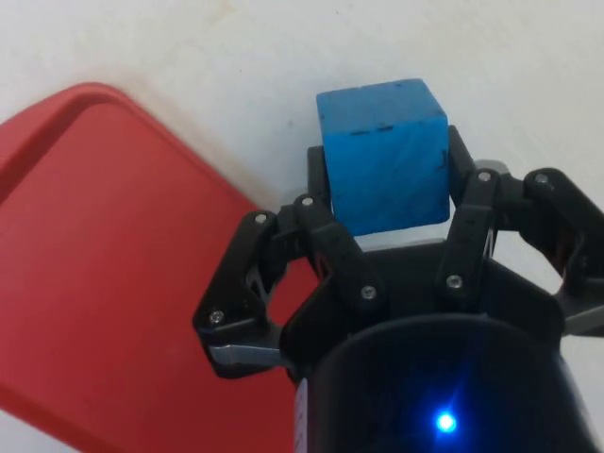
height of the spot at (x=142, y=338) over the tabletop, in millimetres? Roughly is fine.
It's 0 millimetres up.
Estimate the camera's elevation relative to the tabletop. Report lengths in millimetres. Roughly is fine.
The camera is at 359 millimetres.
